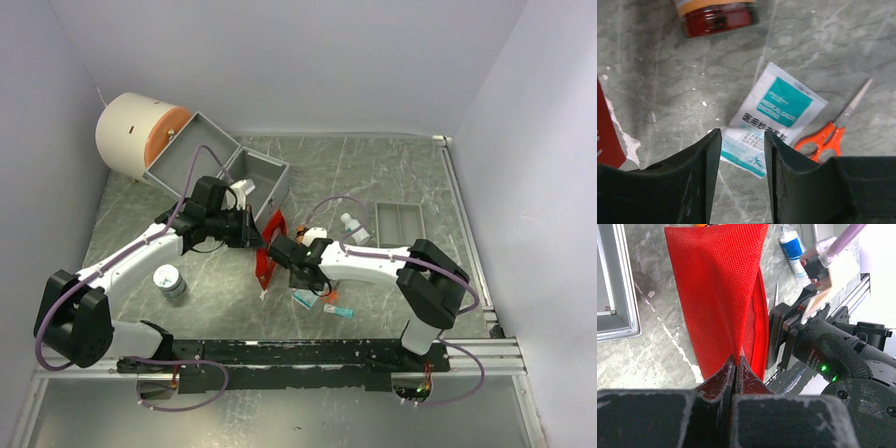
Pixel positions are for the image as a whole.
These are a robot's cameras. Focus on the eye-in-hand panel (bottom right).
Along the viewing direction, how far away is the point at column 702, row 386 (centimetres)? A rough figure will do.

8

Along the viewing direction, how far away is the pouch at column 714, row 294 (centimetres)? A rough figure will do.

14

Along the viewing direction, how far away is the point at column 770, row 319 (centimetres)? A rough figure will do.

20

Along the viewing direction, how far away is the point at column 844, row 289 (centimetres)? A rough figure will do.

54

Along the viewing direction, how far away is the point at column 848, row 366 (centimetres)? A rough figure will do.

17

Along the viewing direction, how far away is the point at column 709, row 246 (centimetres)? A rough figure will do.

11

